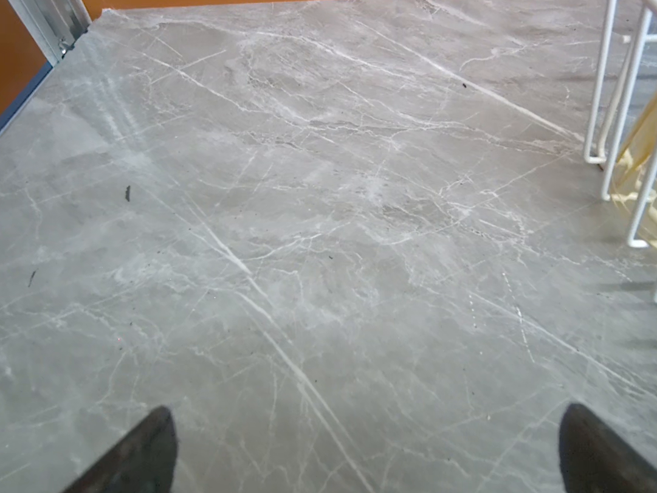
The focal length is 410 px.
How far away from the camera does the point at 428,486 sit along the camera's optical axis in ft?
0.495

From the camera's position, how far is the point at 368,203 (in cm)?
22.5

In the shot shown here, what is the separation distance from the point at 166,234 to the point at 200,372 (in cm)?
7.8

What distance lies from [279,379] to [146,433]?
0.297 feet

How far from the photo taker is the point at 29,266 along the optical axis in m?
0.228

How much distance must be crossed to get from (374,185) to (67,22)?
1.187 feet

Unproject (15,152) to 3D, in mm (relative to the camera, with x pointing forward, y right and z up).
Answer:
(283, -201, 59)

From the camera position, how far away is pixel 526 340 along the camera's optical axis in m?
0.173

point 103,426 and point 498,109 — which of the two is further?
point 498,109

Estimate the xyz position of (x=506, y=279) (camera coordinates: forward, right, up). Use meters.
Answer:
(0.189, 0.085, -0.014)

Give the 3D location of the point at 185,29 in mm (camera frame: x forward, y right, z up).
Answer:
(360, -126, 181)

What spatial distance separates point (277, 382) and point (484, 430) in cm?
8.3

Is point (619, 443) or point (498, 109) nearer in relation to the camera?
point (619, 443)

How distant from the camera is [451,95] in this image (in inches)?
10.65

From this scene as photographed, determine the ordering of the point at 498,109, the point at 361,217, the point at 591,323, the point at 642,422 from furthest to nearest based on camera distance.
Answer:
the point at 498,109 > the point at 361,217 > the point at 591,323 > the point at 642,422

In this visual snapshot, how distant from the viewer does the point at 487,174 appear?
22.6cm

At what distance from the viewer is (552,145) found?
0.233 metres

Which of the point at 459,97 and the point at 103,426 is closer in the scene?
the point at 103,426

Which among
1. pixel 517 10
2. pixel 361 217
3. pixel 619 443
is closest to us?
pixel 619 443

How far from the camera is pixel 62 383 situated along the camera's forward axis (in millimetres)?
190

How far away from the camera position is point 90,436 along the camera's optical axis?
6.96 inches

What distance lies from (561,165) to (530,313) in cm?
9.8

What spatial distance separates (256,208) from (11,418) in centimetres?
12.8
